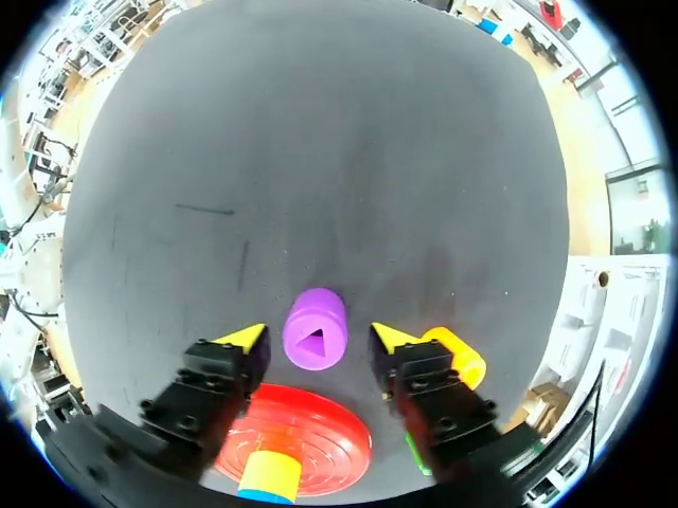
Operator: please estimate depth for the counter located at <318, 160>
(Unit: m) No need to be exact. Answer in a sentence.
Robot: The counter located at <318, 160> lies at roughly 0.15 meters from the camera.
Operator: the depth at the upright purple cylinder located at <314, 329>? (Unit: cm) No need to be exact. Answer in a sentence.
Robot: In camera coordinates, the upright purple cylinder located at <314, 329> has a depth of 10 centimeters.
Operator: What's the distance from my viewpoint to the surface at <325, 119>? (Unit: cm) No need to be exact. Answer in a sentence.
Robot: The distance from the camera to the surface at <325, 119> is 15 centimeters.
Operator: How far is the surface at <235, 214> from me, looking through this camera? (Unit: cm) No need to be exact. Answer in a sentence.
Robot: From the lens, the surface at <235, 214> is about 15 centimeters away.
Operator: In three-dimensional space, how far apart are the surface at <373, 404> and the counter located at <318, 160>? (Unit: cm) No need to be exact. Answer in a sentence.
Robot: The distance of the surface at <373, 404> from the counter located at <318, 160> is about 19 centimeters.
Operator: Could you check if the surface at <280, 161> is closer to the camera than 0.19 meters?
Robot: Yep
